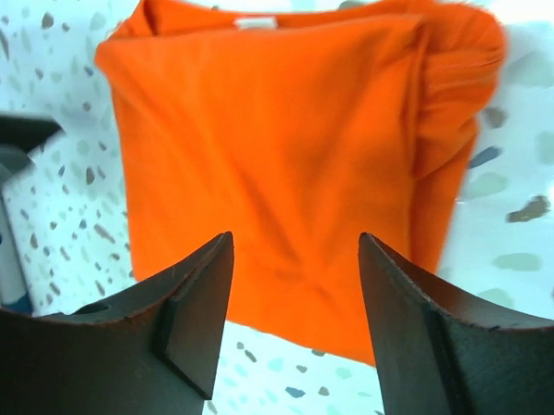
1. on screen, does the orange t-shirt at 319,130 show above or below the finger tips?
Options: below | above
above
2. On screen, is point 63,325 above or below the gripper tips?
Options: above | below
below
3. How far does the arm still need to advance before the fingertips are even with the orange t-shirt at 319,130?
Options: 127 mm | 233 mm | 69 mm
69 mm
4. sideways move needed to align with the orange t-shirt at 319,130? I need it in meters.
0.012 m right
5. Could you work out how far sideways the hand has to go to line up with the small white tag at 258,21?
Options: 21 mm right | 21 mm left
21 mm left
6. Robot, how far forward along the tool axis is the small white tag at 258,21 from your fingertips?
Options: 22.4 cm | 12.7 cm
12.7 cm
